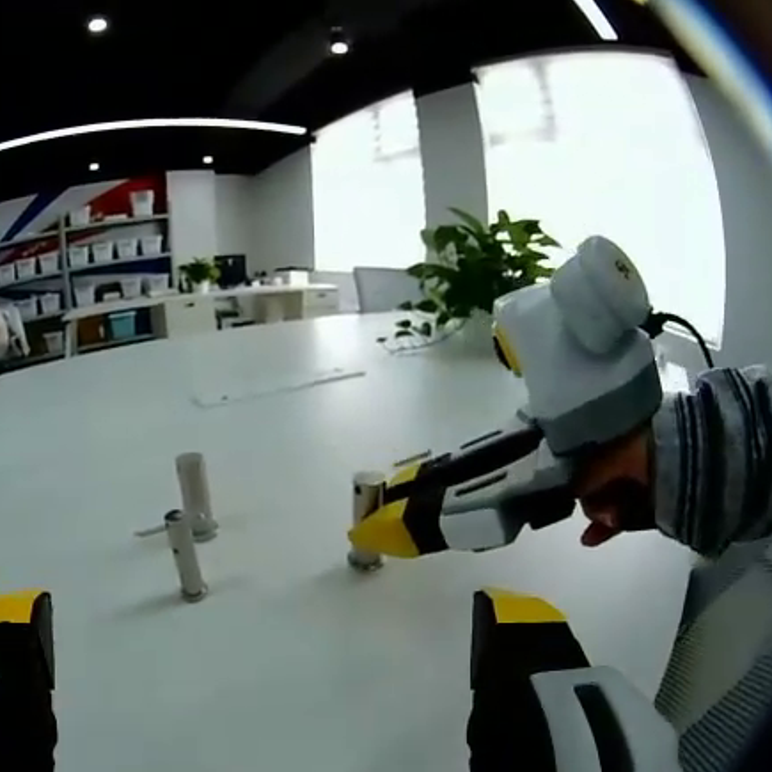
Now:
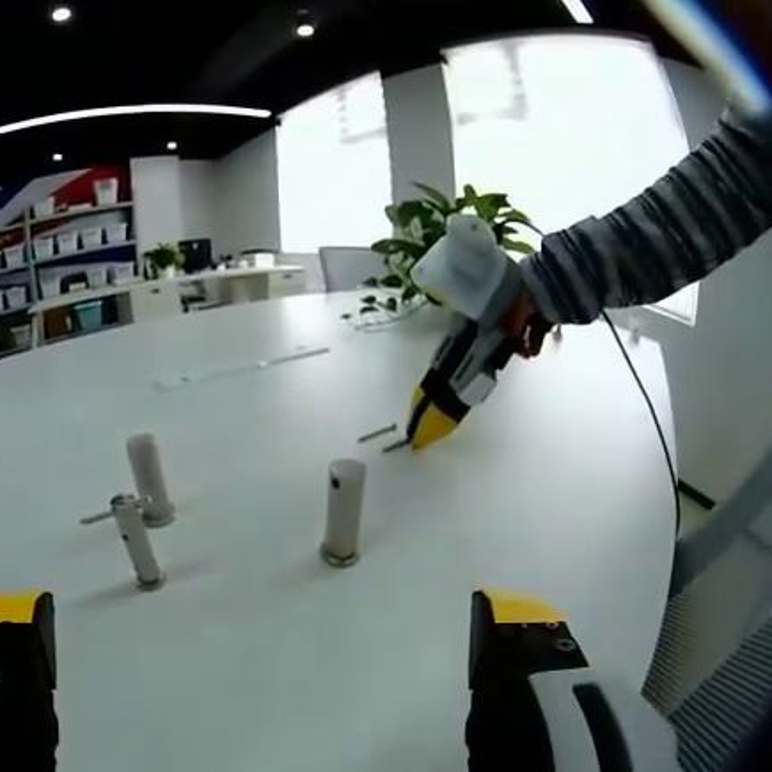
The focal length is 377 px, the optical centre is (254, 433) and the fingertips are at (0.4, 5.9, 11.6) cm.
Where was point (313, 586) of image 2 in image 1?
[340, 600]
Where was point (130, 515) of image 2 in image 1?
[182, 530]
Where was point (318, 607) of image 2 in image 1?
[344, 621]
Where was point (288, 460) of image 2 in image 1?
[324, 480]
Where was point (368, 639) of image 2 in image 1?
[388, 648]
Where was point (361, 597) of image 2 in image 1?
[384, 611]
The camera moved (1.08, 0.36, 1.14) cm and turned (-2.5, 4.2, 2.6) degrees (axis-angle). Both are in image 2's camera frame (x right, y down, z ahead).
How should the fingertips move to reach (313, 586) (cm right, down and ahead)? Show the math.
In image 1: (340, 600)
Lens distortion: too large to triangulate
Depth by eye ≈ 20.1 cm
Right of the camera ≈ 3.4 cm
Down from the camera ≈ 8.8 cm
From the fingertips = (right, down, depth) − fingertips = (3.4, 8.8, 20.1) − (0.4, 5.9, 11.6) = (3.0, 2.9, 8.5) cm
If I closed now, would that point be between the fingertips? no
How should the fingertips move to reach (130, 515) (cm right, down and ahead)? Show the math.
In image 1: (182, 530)
Lens distortion: too large to triangulate
Depth by eye ≈ 18.1 cm
Right of the camera ≈ -6.3 cm
Down from the camera ≈ 4.2 cm
From the fingertips = (right, down, depth) − fingertips = (-6.3, 4.2, 18.1) − (0.4, 5.9, 11.6) = (-6.7, -1.7, 6.5) cm
If I closed now, would that point be between the fingertips? no
